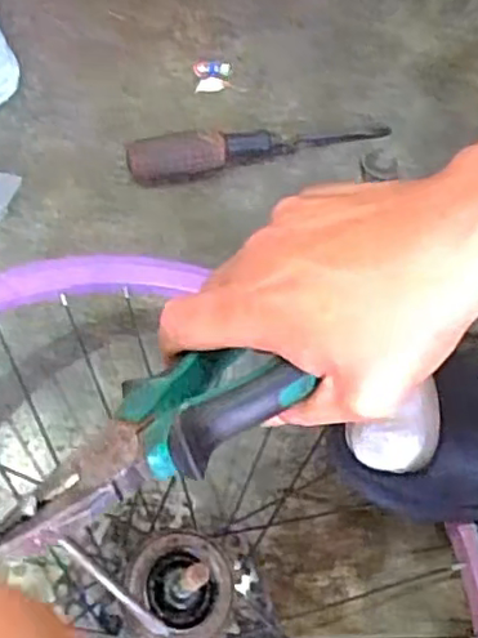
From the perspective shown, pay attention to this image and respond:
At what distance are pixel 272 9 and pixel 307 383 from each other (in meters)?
0.471

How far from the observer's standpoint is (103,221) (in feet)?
1.854

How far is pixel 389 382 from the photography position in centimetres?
28.1

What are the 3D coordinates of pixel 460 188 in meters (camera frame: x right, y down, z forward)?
(0.085, -0.050, 0.281)

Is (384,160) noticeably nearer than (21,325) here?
No

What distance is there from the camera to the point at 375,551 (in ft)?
1.615

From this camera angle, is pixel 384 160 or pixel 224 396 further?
pixel 384 160

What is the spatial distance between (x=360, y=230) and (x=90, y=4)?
469mm

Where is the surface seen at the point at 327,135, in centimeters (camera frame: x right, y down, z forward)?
(7.3, -15.1, 60.3)

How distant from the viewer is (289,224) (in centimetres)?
30.6

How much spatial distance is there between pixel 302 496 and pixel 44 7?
0.463 m

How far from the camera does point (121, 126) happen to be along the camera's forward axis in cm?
60.2

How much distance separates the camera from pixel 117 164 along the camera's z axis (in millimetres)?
587

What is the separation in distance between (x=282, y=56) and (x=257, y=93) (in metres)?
0.047

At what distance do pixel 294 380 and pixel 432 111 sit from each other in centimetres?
40.5

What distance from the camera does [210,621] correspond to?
0.359 metres

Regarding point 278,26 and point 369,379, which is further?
point 278,26

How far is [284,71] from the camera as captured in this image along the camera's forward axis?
24.82 inches

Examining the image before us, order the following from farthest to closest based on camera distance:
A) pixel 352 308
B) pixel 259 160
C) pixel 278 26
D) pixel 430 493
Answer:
pixel 278 26 → pixel 259 160 → pixel 430 493 → pixel 352 308

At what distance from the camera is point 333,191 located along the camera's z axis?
31.6 cm

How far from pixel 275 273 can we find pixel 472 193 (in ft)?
0.265

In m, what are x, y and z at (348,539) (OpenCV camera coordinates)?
(0.071, 0.141, 0.495)

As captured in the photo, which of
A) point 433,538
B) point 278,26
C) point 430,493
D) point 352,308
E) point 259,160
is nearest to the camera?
point 352,308
